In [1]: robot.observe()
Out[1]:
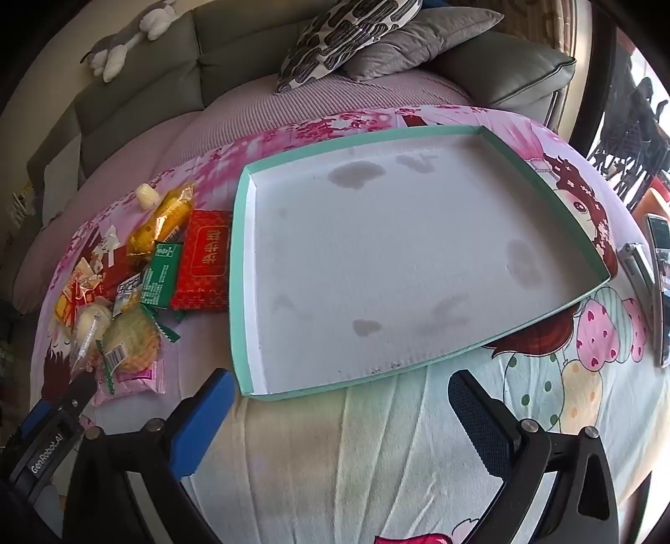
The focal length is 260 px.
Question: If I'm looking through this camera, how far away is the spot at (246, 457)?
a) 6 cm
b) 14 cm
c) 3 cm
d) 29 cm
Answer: b)

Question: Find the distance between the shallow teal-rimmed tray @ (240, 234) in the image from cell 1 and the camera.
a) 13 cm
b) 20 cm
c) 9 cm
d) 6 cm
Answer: b)

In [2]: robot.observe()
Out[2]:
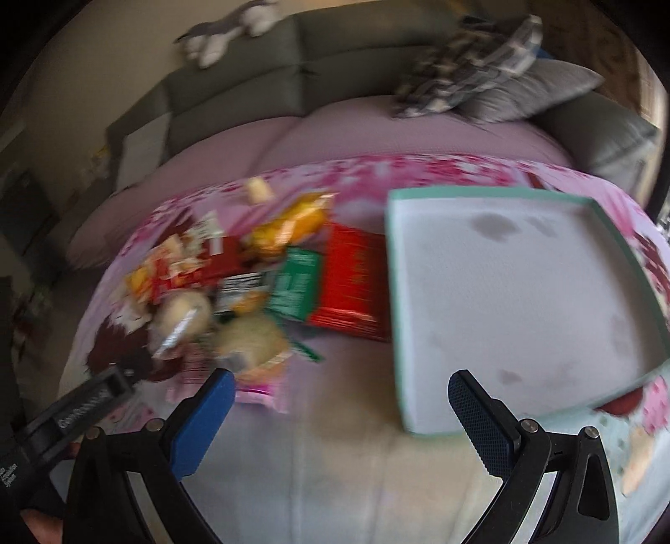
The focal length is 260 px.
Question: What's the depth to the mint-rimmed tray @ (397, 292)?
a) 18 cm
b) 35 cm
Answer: a)

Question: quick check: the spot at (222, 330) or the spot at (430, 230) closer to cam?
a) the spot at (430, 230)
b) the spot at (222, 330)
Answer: b)

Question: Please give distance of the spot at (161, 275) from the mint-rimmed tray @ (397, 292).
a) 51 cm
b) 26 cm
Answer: b)

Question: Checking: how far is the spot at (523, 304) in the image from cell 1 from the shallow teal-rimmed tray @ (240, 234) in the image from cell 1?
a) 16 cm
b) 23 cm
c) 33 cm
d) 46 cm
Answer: b)

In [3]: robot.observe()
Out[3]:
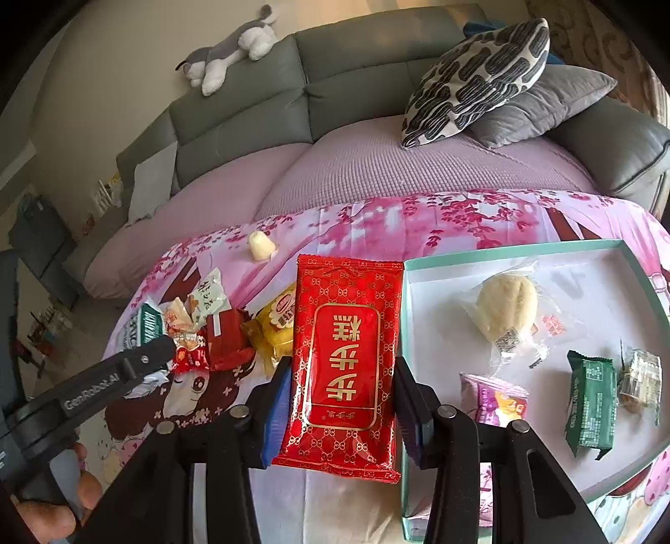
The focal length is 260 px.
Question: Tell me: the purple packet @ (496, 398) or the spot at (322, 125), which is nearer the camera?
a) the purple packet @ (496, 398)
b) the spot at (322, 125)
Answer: a)

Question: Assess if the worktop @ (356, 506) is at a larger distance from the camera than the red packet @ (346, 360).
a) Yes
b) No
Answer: a)

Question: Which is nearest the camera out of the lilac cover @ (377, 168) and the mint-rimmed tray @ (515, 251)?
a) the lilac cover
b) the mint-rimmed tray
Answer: b)

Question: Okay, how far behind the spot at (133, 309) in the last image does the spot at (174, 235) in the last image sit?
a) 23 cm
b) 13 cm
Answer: a)

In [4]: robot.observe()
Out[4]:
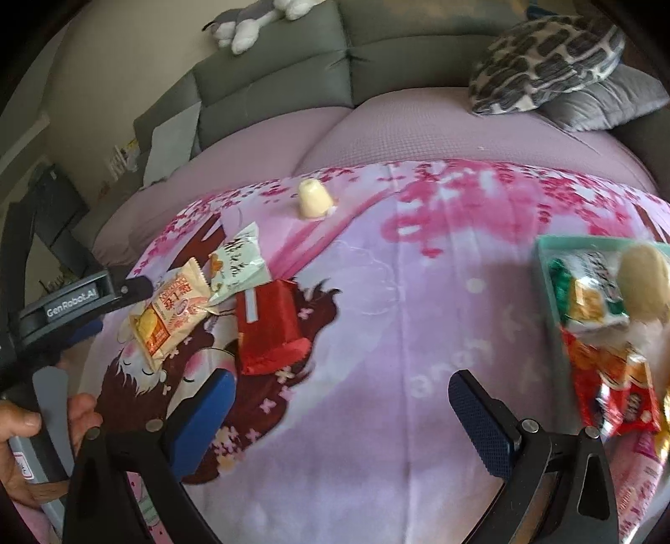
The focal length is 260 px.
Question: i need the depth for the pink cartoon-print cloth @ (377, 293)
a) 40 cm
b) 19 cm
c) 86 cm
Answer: b)

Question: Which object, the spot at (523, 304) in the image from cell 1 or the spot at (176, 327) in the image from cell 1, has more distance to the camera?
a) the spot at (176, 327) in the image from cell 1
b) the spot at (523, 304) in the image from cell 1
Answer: a)

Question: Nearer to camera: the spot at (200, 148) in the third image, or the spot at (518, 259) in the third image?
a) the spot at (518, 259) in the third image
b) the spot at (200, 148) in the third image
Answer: a)

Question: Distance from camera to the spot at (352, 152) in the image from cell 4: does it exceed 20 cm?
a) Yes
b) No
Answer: a)

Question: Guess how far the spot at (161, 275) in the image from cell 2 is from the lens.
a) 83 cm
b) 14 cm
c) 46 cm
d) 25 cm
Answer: d)

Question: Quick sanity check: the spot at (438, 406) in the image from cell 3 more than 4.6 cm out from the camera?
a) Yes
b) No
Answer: a)

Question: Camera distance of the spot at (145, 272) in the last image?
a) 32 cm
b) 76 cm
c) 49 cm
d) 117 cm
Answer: a)

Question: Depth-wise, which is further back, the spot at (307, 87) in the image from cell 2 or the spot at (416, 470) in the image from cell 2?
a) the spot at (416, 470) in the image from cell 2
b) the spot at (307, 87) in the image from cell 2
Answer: b)

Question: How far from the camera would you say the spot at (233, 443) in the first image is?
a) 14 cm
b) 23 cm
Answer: a)

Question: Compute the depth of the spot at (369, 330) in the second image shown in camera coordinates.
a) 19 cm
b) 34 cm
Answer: a)

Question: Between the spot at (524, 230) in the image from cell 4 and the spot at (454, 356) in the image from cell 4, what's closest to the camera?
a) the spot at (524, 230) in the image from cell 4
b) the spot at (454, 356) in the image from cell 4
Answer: b)

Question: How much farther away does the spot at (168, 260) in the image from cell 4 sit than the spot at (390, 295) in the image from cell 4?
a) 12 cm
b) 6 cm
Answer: a)

